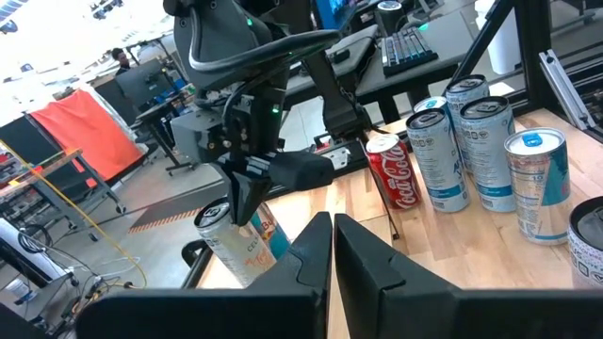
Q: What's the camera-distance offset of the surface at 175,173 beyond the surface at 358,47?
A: 3.51 m
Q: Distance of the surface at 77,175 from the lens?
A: 4.34 m
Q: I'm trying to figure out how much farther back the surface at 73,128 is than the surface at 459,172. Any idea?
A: 4.43 m
